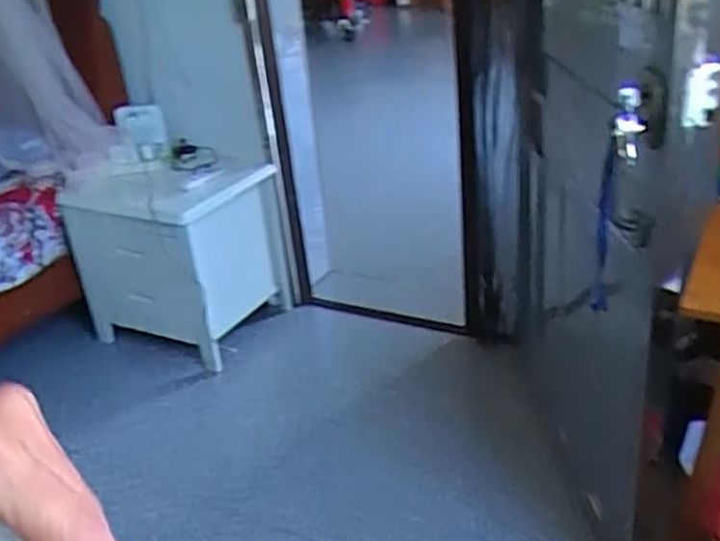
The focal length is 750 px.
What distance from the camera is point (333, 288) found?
98.43 inches

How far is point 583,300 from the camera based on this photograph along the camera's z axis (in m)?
2.100

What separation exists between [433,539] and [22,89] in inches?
55.36

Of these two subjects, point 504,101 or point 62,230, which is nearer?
point 62,230

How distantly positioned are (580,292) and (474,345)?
349mm

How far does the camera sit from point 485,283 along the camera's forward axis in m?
2.350

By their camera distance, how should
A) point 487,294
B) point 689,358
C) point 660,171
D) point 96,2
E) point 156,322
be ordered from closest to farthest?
point 660,171 < point 689,358 < point 96,2 < point 156,322 < point 487,294

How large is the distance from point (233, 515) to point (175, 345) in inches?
23.40

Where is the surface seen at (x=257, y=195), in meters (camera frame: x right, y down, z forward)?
(-0.279, -0.206, 2.059)

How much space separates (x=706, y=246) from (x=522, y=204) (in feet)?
4.142

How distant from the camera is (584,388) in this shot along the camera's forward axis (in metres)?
1.756

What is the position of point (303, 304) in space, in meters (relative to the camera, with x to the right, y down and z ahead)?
(-0.166, 0.101, 2.236)

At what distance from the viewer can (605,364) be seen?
1.757 metres

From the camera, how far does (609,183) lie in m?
1.105

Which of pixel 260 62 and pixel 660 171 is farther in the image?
pixel 260 62

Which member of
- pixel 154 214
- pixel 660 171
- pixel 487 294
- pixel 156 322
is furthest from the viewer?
pixel 487 294

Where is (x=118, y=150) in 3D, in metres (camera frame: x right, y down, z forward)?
(-0.607, -0.302, 1.915)

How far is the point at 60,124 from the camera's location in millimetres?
1882

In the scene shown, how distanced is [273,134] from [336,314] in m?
0.596

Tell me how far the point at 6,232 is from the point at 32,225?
63 millimetres

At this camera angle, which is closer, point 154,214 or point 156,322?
point 154,214

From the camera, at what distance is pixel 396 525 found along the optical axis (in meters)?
1.595

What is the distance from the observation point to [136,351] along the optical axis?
2129mm
